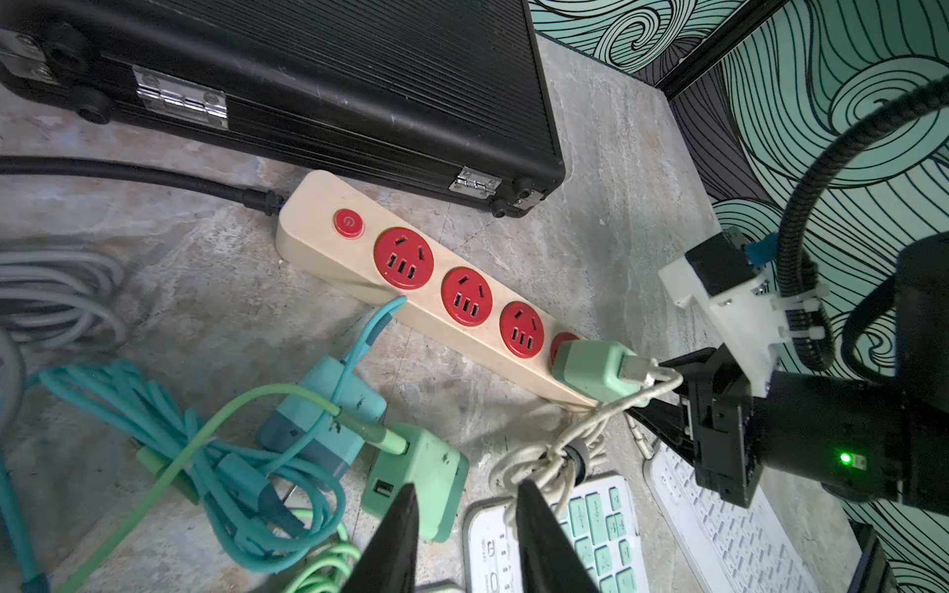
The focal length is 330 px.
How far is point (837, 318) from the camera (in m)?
0.492
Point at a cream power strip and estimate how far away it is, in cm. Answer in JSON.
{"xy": [411, 288], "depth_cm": 19.2}
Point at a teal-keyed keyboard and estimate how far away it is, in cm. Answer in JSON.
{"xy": [595, 519], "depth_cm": 23.8}
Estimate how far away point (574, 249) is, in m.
0.330
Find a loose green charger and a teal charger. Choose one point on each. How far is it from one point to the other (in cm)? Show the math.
Loose green charger: pixel (426, 477), depth: about 15.8 cm
Teal charger: pixel (341, 443), depth: about 15.3 cm
Offset in the image plane: about 4.2 cm
Depth offset = 15.8 - 15.3 = 0.5 cm
Total distance = sqrt(offset in the image plane^2 + depth offset^2) = sqrt(4.2^2 + 0.5^2) = 4.2 cm
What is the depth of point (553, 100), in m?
0.397
